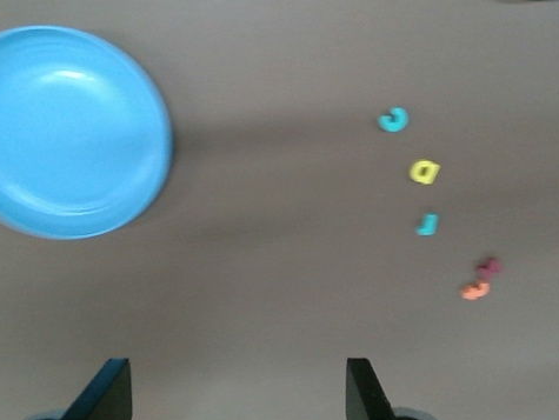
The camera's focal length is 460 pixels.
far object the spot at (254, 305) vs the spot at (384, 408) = The spot at (254, 305).
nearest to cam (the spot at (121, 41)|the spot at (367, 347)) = The spot at (121, 41).
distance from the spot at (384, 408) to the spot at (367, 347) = 18.7 inches.
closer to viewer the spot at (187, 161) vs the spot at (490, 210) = The spot at (187, 161).
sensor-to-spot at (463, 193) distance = 20.6 inches.
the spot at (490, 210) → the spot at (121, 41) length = 17.2 inches.
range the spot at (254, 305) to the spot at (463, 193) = 10.6 inches.
